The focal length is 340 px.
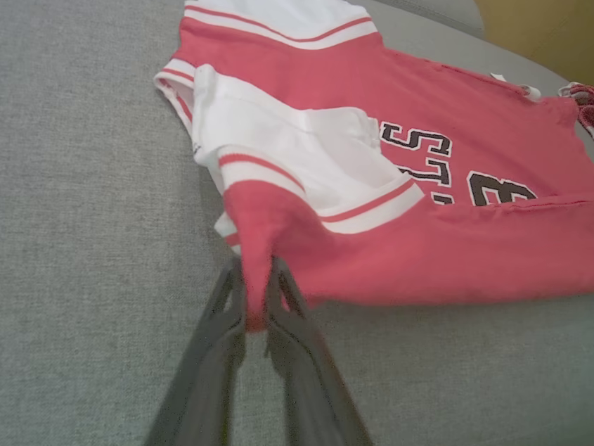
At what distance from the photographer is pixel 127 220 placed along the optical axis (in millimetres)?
153

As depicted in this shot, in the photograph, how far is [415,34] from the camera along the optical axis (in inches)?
15.39

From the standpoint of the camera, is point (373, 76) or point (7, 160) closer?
point (7, 160)

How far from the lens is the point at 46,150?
0.497ft

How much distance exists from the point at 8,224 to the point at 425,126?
277 mm

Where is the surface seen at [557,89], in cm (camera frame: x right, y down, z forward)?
(36.0, -18.5, 51.4)

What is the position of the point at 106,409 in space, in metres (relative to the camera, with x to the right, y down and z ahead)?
(-0.075, 0.074, 0.123)

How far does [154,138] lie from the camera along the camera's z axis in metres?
0.179

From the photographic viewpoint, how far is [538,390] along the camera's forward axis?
22.6cm

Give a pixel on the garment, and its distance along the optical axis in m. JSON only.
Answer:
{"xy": [438, 183], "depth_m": 0.252}

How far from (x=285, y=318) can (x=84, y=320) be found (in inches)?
3.97

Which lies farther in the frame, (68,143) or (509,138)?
(509,138)

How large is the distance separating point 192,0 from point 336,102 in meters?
0.137

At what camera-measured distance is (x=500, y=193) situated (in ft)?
0.923

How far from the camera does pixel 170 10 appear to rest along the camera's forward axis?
241 mm

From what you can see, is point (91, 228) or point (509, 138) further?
point (509, 138)

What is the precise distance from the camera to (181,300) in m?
0.149

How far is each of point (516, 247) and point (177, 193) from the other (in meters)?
0.231
